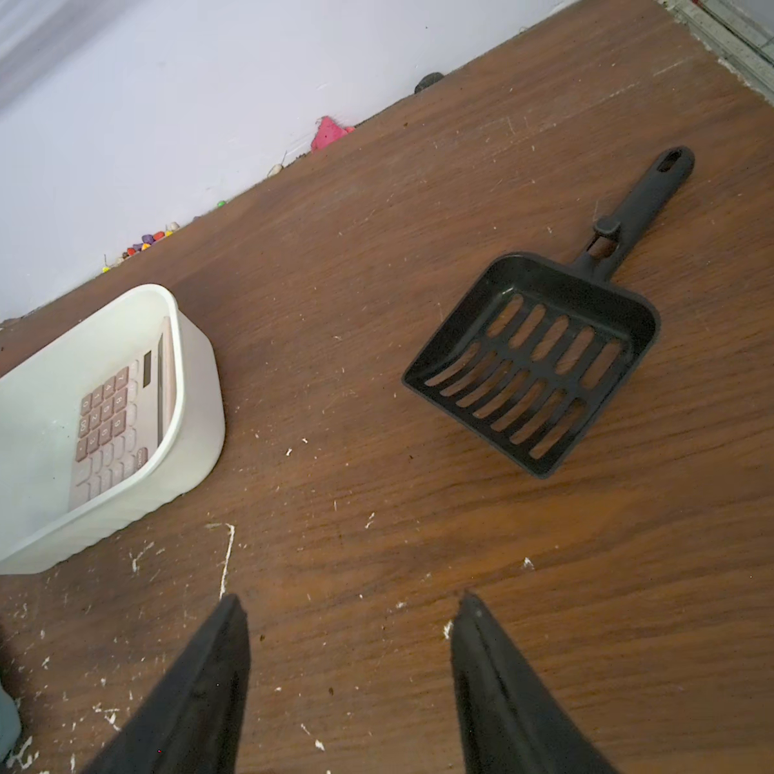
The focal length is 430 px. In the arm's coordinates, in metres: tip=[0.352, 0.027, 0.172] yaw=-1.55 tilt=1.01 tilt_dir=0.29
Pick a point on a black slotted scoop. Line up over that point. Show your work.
Black slotted scoop: pixel (535, 361)
Spot straight below the gripper: (472, 627)
Error right in the picture: about 0.057 m
Error up in the picture: about 0.134 m
Picture right, in the arm's axes = (cos(yaw), sin(yaw)) = (cos(-1.55), sin(-1.55)) = (0.021, -1.000)
Picture up, in the arm's axes = (-sin(yaw), cos(yaw)) = (1.000, 0.021)
Move = error right * picture right + error up * picture up = 0.057 * (0.021, -1.000) + 0.134 * (1.000, 0.021) = (0.135, -0.054) m
New position = tip + move = (0.352, 0.027) + (0.135, -0.054) = (0.487, -0.027) m
Length of the move = sqrt(0.135^2 + (-0.054)^2) = 0.145 m
Already lined up (within 0.02 m)? 0.145 >= 0.02, so no
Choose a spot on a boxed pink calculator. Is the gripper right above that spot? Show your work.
Boxed pink calculator: pixel (117, 415)
Spot straight below the gripper: (472, 627)
Error right in the picture: about -0.271 m
Error up in the picture: about 0.147 m
Picture right, in the arm's axes = (cos(yaw), sin(yaw)) = (cos(-1.55), sin(-1.55)) = (0.021, -1.000)
Picture up, in the arm's axes = (-sin(yaw), cos(yaw)) = (1.000, 0.021)
Move = error right * picture right + error up * picture up = -0.271 * (0.021, -1.000) + 0.147 * (1.000, 0.021) = (0.141, 0.274) m
New position = tip + move = (0.352, 0.027) + (0.141, 0.274) = (0.493, 0.301) m
Length of the move = sqrt(0.141^2 + 0.274^2) = 0.308 m
Lined up (within 0.02 m)? 0.308 >= 0.02, so no
